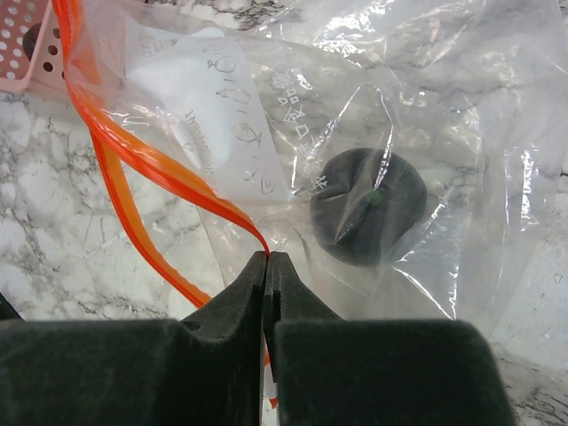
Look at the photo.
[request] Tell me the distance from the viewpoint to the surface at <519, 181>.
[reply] 185 mm
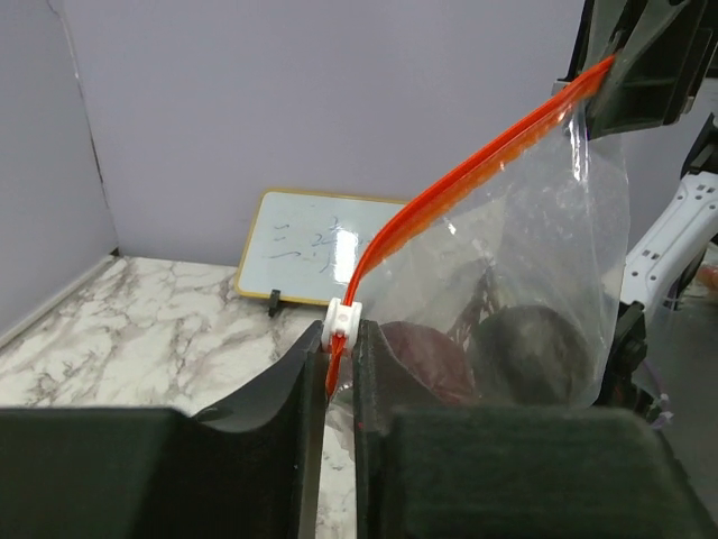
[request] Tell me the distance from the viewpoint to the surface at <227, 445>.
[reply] 43 mm
